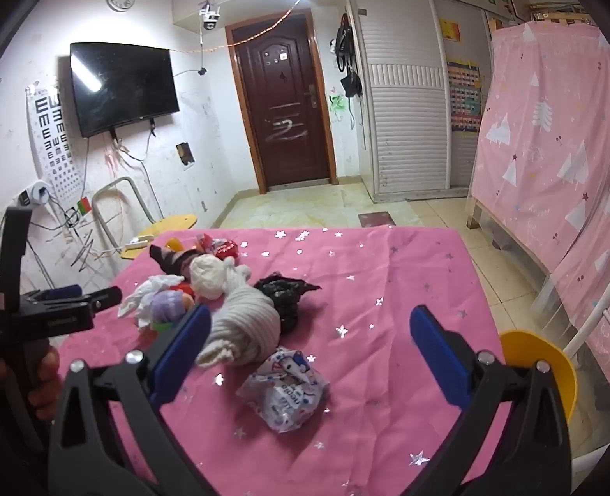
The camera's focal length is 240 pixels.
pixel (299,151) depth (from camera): 97.0 in
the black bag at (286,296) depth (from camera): 8.9 in
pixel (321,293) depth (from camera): 10.4 in
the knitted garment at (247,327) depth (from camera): 6.8 in
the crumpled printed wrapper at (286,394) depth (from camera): 5.9 in
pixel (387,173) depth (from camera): 74.7 in
